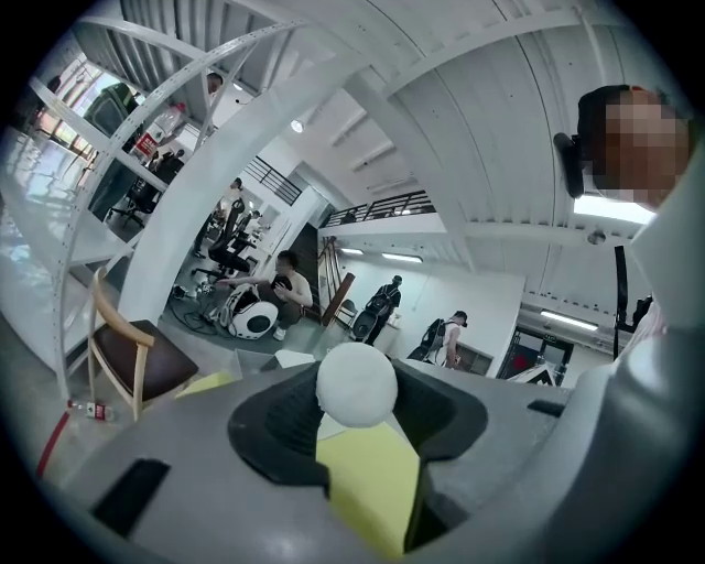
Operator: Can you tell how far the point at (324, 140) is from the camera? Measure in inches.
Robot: 237.3
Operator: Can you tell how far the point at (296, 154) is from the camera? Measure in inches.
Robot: 228.8
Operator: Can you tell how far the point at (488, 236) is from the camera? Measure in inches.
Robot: 75.1
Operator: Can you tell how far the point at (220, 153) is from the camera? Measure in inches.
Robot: 23.4
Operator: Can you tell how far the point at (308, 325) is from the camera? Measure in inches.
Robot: 111.6
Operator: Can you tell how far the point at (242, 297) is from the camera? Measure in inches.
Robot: 50.1
